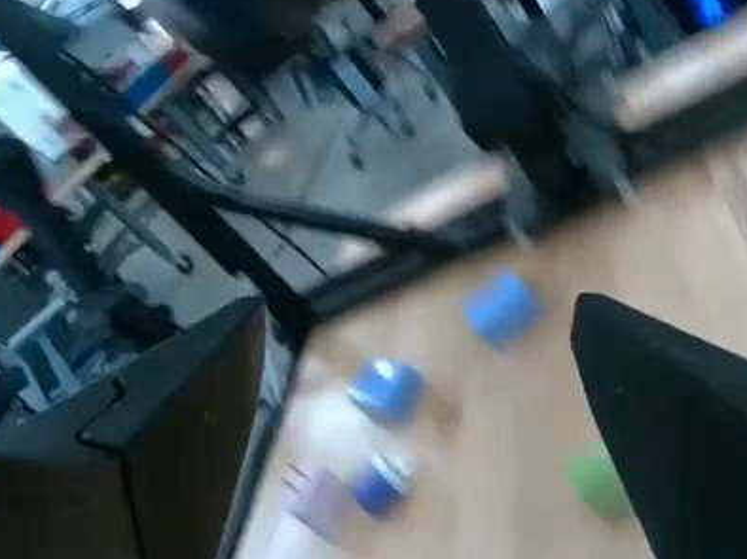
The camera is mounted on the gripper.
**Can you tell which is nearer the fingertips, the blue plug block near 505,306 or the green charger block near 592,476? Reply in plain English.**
Out of the blue plug block near 505,306 and the green charger block near 592,476, the TCP is closer to the green charger block.

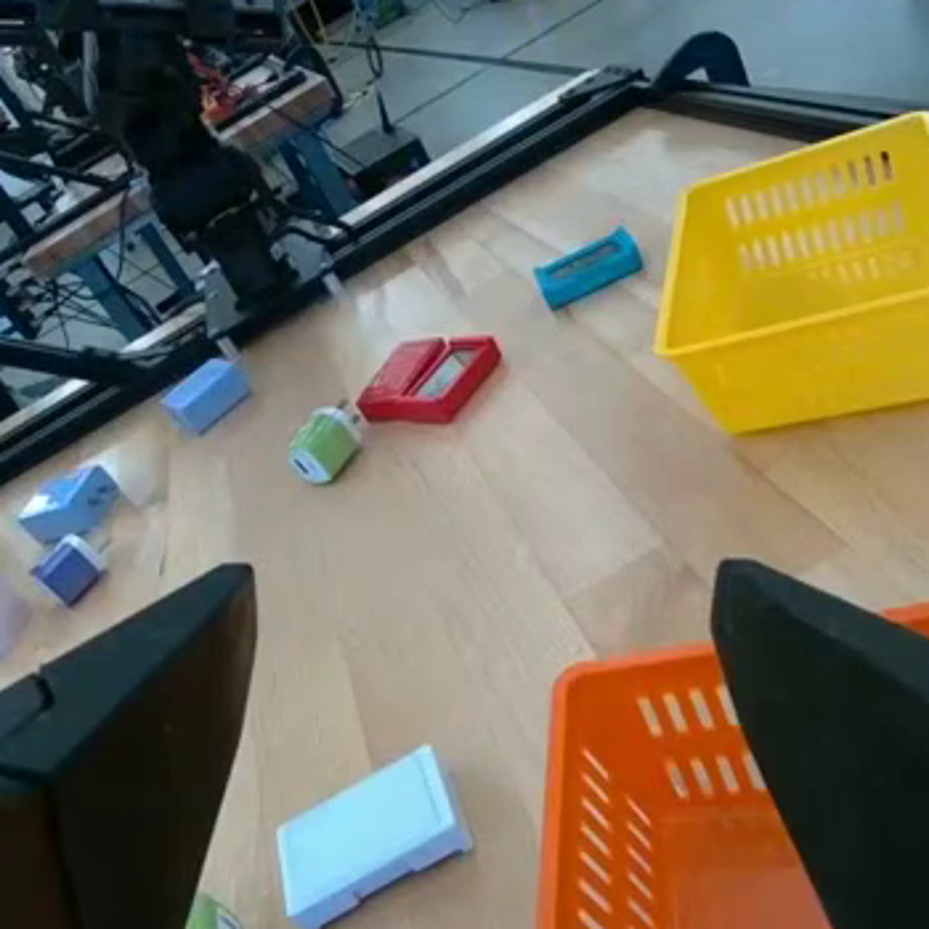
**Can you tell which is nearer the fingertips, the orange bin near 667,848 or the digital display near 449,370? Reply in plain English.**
Out of the orange bin near 667,848 and the digital display near 449,370, the TCP is closer to the orange bin.

